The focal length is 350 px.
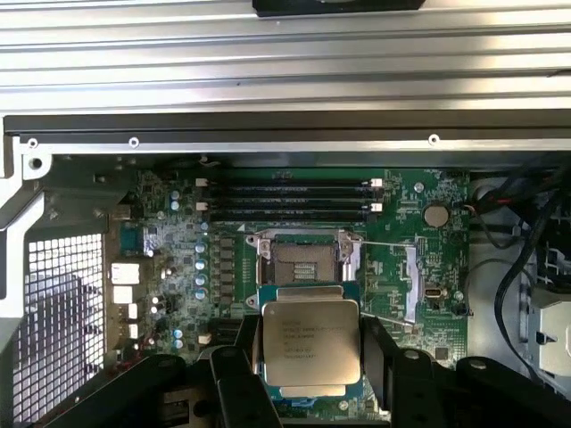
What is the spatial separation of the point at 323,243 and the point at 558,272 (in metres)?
0.190

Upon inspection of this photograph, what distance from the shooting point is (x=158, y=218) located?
319 millimetres

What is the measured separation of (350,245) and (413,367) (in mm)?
210

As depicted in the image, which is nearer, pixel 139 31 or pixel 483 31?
pixel 483 31

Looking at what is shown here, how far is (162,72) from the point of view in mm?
339

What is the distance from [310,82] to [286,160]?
0.307 feet

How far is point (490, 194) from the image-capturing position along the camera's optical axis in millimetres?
288

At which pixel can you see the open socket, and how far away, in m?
[303,264], 0.307 m

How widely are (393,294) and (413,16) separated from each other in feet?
0.844

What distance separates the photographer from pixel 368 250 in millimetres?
310

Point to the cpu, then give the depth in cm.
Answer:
(310, 342), 14.1 cm

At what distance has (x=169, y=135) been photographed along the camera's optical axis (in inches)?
6.42

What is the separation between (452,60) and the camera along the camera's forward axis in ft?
1.054

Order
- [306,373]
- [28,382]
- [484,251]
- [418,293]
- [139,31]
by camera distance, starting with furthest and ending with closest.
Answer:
1. [139,31]
2. [484,251]
3. [418,293]
4. [28,382]
5. [306,373]

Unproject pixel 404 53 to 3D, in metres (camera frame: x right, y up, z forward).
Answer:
(0.111, 0.154, 0.324)

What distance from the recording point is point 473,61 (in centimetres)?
32.0

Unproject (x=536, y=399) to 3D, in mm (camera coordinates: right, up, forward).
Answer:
(60, -43, 82)

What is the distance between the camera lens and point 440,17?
323mm

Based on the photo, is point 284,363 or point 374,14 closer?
point 284,363
